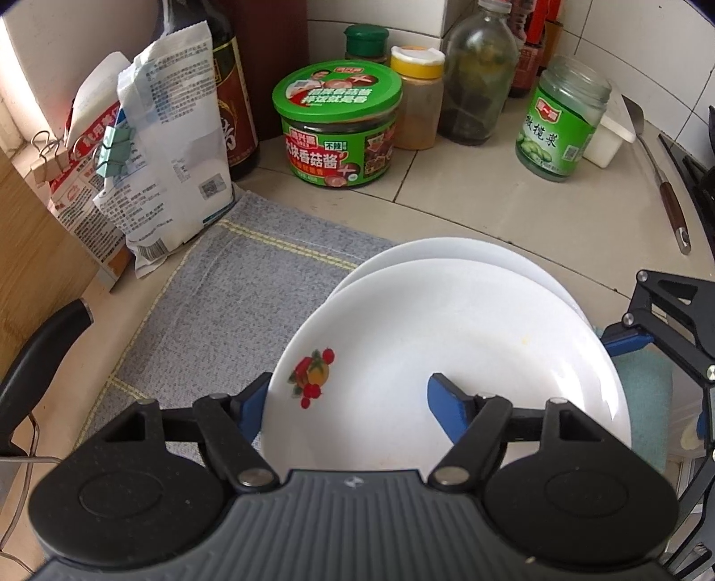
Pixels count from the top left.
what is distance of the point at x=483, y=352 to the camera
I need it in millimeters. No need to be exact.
163
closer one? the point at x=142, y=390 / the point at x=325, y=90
point at x=142, y=390
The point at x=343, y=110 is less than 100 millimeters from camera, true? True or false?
false
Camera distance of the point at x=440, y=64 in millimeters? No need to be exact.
225
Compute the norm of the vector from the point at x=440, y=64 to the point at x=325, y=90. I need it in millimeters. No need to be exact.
105
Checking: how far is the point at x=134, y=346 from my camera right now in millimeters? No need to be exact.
201
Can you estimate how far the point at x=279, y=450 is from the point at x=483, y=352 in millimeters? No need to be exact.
111
